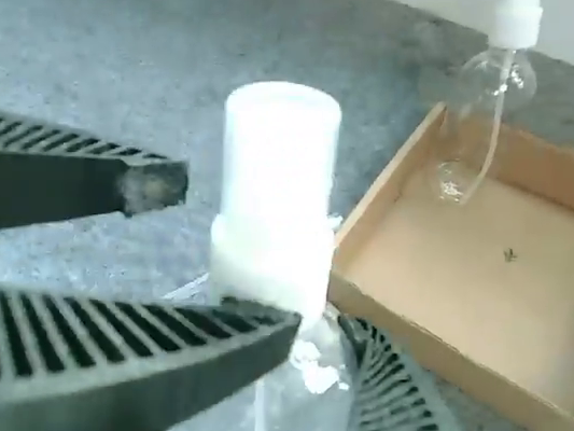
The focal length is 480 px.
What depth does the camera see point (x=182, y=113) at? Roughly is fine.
Roughly 0.38 m from the viewpoint.
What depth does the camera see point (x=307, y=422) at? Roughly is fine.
Roughly 0.11 m from the viewpoint.
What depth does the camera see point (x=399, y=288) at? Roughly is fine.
Roughly 0.28 m from the viewpoint.
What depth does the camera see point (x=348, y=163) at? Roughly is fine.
Roughly 0.34 m from the viewpoint.
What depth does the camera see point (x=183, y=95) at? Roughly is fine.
Roughly 0.39 m from the viewpoint.
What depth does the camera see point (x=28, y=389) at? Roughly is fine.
Roughly 0.06 m from the viewpoint.
